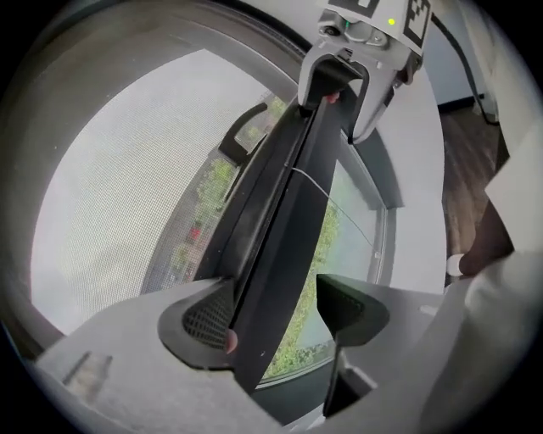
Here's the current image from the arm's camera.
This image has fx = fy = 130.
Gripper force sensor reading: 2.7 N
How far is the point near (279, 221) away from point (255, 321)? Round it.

0.11 metres

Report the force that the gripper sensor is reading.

2.7 N

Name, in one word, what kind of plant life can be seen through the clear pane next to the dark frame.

Greenery

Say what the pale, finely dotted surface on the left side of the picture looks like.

It looks like a mesh window screen or shade.

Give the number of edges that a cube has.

12 edges

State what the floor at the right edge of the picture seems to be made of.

It seems to be made of dark wood or a wood-look material.

